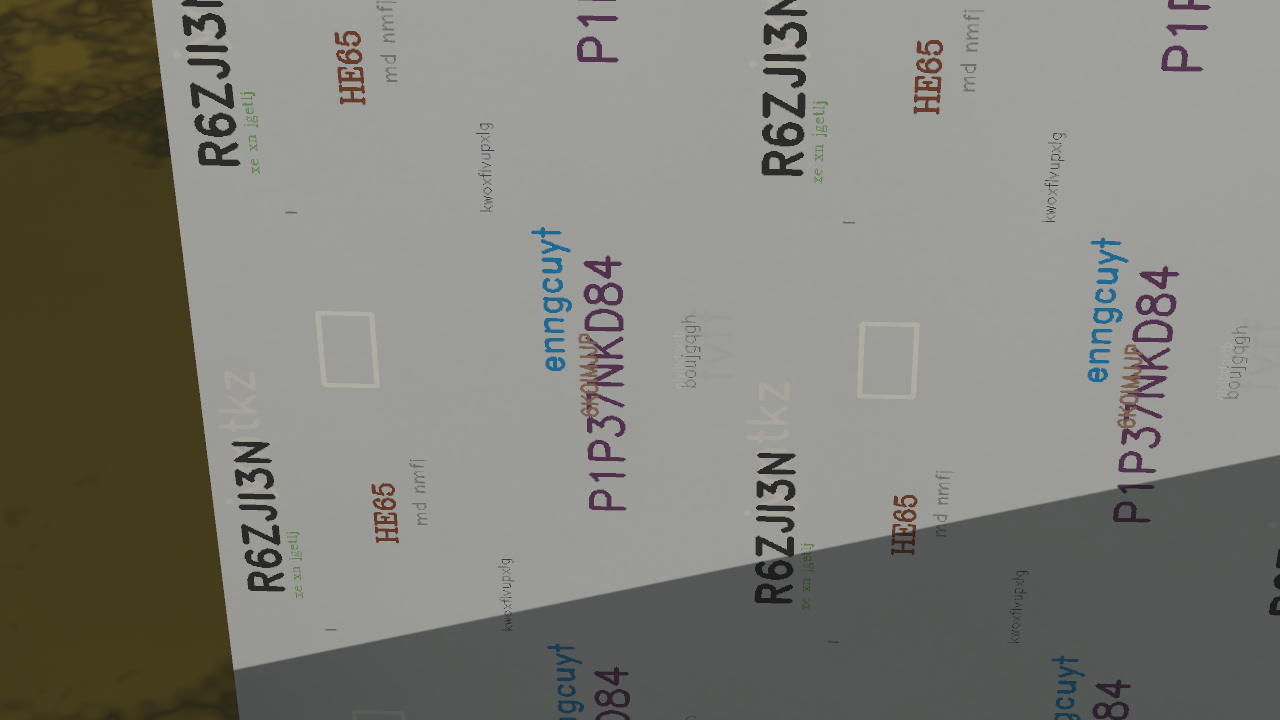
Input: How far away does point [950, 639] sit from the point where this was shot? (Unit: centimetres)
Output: 33.4
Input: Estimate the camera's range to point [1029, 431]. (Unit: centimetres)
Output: 31.6
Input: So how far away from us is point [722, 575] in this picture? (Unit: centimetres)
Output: 33.0
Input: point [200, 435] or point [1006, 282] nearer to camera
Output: point [1006, 282]
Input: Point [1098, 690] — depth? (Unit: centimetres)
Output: 33.7
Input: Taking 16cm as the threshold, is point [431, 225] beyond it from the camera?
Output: yes
